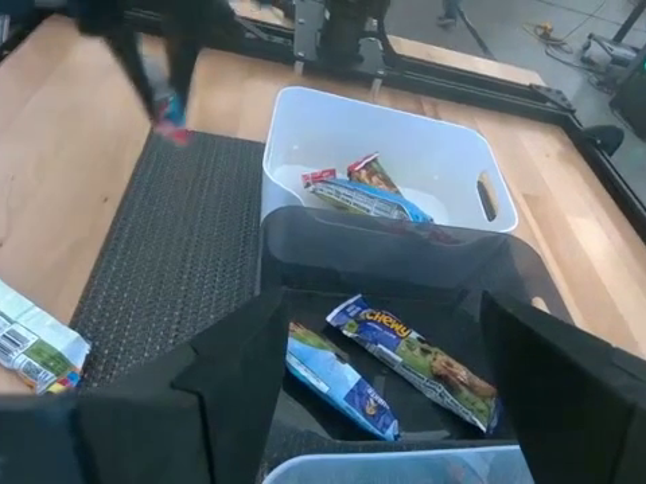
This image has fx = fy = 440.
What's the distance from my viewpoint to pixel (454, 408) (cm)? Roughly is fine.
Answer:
28 cm.
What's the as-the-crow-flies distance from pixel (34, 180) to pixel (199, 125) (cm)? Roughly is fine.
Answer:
16 cm.
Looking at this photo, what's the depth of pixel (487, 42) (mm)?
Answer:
3596 mm.
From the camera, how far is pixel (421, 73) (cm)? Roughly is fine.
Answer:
63 cm.
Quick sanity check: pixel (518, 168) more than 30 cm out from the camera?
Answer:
Yes.
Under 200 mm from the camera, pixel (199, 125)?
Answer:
No.
